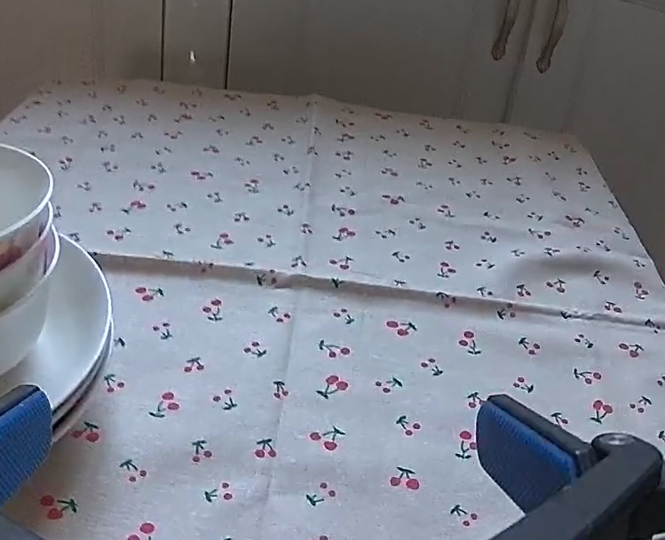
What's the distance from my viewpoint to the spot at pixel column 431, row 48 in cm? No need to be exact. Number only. 81
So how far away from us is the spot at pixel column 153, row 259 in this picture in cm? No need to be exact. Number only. 40
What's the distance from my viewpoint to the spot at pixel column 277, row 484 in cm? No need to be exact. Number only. 29
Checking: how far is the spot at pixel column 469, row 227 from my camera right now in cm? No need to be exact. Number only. 49
